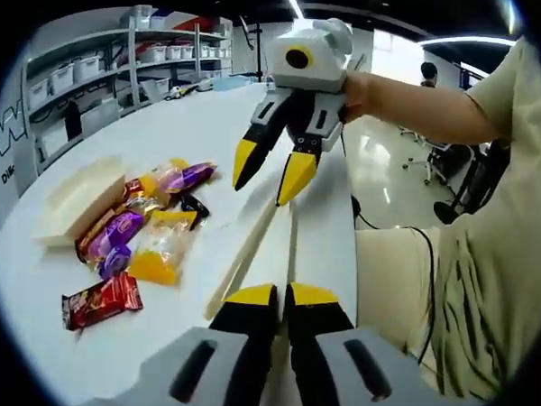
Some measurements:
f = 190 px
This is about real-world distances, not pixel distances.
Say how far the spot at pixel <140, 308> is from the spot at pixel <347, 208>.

Around 21.0 centimeters

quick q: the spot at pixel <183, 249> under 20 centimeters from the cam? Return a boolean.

True

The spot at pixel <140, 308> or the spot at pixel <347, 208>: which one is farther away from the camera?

The spot at pixel <347, 208>

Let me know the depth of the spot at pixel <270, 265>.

Around 13.9 centimeters

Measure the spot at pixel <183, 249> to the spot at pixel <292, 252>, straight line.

Around 9.1 centimeters

